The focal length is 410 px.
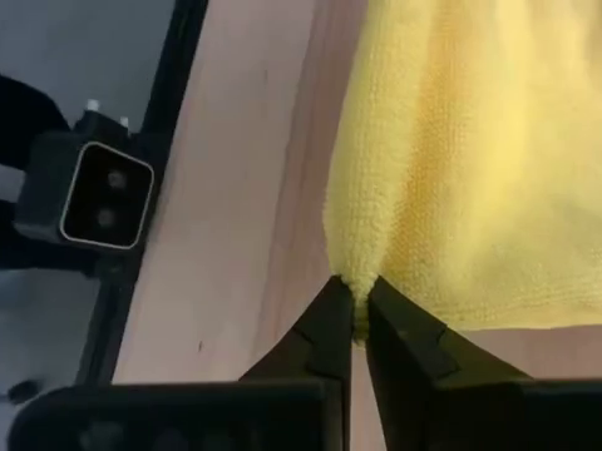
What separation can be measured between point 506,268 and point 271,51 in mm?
158

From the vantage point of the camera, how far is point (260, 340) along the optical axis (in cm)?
19.2

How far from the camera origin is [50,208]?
0.169 metres

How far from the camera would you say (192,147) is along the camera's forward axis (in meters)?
0.218

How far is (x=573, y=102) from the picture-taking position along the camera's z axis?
0.153 meters

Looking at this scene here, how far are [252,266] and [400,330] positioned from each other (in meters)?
0.131

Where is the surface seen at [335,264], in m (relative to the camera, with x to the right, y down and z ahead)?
(0.009, 0.010, 0.106)

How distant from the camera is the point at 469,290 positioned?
126mm

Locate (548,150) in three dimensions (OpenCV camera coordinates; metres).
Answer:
(0.094, -0.028, 0.149)

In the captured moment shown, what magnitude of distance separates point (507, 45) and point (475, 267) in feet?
0.298

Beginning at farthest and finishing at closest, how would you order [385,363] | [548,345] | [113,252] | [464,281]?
[113,252] > [548,345] > [464,281] > [385,363]

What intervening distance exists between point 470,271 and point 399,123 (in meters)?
0.052

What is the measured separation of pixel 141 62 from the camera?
24.1 cm

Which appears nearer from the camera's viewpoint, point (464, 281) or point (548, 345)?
point (464, 281)

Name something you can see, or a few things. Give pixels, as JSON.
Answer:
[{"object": "cloth", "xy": [355, 301]}]

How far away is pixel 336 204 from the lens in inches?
4.45

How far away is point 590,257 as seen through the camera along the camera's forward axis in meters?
0.123

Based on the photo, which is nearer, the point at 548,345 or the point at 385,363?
the point at 385,363
